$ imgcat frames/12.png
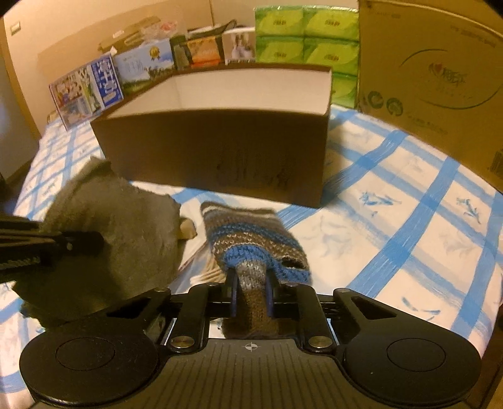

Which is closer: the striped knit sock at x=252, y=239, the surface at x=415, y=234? striped knit sock at x=252, y=239
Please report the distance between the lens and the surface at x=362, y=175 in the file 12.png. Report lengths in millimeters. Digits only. 302
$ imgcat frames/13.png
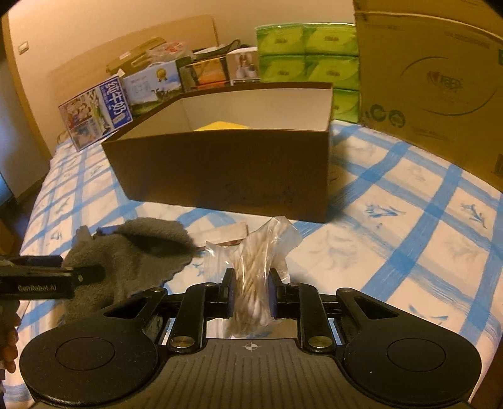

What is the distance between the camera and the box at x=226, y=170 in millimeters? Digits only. 268
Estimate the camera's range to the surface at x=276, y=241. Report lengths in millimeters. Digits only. 144
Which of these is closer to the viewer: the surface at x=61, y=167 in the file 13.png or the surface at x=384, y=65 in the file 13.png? surface at x=384, y=65 in the file 13.png
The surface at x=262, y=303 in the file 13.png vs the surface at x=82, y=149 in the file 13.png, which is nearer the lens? surface at x=262, y=303 in the file 13.png
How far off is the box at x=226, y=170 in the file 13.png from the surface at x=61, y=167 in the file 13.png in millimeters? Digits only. 810
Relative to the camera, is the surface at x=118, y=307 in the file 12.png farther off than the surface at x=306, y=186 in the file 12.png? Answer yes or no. No
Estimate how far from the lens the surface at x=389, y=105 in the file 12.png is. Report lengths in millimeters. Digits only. 385
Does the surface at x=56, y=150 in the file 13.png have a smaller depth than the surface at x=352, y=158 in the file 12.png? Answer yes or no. No
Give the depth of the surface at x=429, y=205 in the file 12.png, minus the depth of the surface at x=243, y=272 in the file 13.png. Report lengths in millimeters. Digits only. 108
